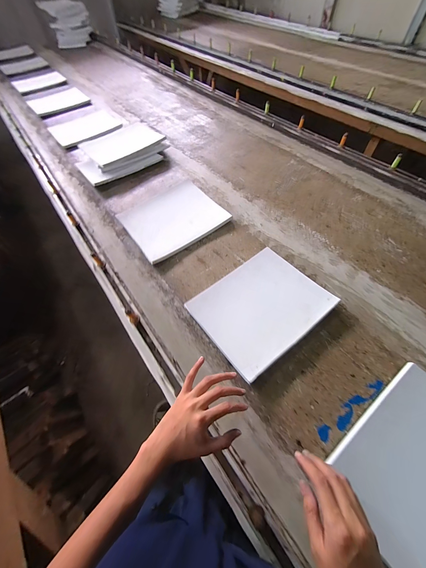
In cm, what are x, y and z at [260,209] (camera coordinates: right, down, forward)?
(14.6, -23.0, 70.3)

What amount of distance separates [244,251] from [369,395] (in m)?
0.409

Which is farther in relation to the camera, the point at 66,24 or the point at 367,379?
the point at 66,24

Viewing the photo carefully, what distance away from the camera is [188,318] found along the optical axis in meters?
0.521

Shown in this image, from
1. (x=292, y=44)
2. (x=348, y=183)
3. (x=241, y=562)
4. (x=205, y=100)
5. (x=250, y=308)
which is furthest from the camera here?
(x=292, y=44)

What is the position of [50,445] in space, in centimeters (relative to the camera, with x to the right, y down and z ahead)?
(-51.9, 51.6, 72.6)

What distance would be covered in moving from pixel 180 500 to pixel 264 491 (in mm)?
179

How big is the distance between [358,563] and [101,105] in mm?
1693

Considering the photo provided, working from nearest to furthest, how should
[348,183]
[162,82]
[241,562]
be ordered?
[241,562] → [348,183] → [162,82]

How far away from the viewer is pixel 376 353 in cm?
45.5

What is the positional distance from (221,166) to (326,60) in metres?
1.335

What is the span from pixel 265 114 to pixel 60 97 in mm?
1122

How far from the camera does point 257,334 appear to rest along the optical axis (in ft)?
1.608

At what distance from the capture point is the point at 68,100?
1.210 meters

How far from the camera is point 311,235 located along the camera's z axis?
0.632 metres

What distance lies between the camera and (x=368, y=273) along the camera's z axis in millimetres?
556

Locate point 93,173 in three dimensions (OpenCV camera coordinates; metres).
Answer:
(-0.426, -0.393, 0.811)

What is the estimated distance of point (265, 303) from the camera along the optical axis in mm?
527

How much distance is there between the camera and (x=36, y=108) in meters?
1.158

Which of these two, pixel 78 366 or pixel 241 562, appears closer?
pixel 241 562

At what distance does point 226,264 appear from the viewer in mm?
597

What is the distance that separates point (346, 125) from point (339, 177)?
0.511m
